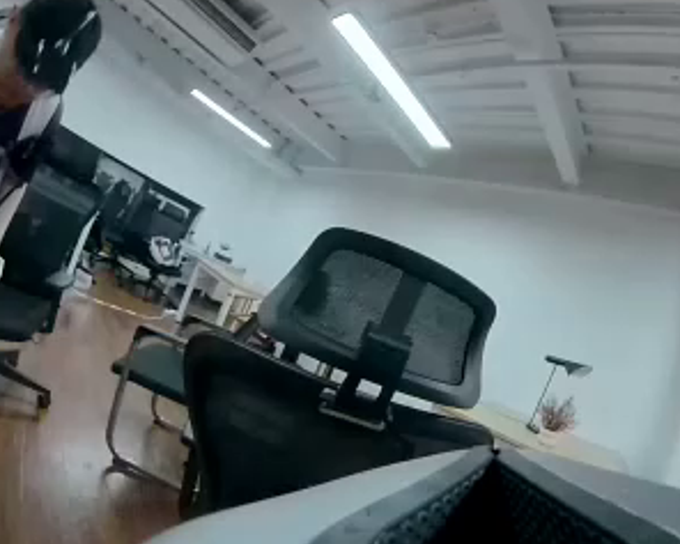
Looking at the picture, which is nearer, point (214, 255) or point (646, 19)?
point (646, 19)

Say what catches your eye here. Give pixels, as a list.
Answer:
- office chair (313, 400)

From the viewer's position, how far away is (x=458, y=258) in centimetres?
299.4

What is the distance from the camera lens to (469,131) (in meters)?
2.99

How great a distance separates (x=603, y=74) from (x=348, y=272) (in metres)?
2.25

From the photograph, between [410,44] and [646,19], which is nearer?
[646,19]

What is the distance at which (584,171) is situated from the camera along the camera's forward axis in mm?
2284

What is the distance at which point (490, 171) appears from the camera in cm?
295.1

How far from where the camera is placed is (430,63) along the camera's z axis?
2.40m

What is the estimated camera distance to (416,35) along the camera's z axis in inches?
87.31

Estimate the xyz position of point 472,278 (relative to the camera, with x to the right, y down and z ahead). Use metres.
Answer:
(1.107, 0.054, 2.825)

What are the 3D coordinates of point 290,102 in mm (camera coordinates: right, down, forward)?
(-675, -1992, 4156)

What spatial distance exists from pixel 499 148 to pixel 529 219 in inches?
32.29

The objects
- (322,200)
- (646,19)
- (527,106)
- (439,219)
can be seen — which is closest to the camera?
(646,19)

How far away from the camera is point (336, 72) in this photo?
8.992ft

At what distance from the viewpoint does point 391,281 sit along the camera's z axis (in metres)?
0.46

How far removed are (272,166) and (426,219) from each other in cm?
289.4

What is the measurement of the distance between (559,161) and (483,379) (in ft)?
6.02
